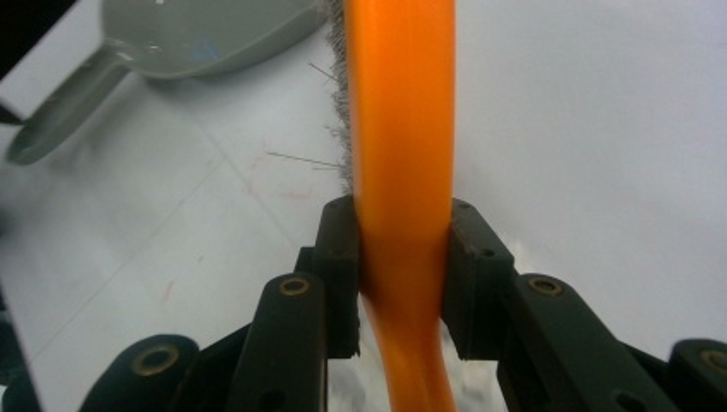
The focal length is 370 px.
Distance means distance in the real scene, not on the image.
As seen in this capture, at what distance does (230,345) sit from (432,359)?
0.170ft

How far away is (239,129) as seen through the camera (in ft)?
0.779

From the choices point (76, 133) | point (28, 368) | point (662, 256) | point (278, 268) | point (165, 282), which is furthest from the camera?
point (76, 133)

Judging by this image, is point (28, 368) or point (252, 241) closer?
point (252, 241)

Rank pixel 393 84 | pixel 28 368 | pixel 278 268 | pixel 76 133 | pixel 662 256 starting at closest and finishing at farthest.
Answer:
pixel 393 84 → pixel 662 256 → pixel 278 268 → pixel 28 368 → pixel 76 133

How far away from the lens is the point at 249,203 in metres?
0.222

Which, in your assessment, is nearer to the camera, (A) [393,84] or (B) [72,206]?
(A) [393,84]

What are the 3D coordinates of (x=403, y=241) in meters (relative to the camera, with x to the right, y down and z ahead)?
(0.010, 0.008, 0.087)

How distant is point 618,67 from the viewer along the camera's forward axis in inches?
6.75

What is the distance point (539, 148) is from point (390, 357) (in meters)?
0.128

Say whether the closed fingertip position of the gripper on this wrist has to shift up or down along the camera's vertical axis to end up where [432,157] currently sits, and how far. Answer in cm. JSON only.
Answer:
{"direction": "up", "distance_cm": 1.9}

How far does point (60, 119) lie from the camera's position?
242mm

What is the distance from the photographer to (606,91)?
0.171 metres

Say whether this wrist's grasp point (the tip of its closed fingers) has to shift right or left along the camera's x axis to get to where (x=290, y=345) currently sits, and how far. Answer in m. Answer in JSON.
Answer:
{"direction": "left", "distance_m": 0.020}

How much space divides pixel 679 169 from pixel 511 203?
0.068 meters

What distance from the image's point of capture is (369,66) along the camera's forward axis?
0.261 ft

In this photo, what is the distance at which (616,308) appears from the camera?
151 millimetres

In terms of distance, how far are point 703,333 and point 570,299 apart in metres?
0.122

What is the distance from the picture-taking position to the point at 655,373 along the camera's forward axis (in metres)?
0.062

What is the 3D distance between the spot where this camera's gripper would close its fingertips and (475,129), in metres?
0.101

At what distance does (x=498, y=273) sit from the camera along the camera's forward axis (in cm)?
7.5

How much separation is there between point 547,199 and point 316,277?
0.131 metres

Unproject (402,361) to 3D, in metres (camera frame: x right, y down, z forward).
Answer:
(0.010, 0.039, 0.094)

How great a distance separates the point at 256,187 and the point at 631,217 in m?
0.190

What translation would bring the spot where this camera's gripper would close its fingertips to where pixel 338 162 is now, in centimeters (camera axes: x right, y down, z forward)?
(-2.2, -3.3, 9.6)

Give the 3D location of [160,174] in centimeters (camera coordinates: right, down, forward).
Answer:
(-13.6, -2.2, 25.1)

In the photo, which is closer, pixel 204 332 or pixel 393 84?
pixel 393 84
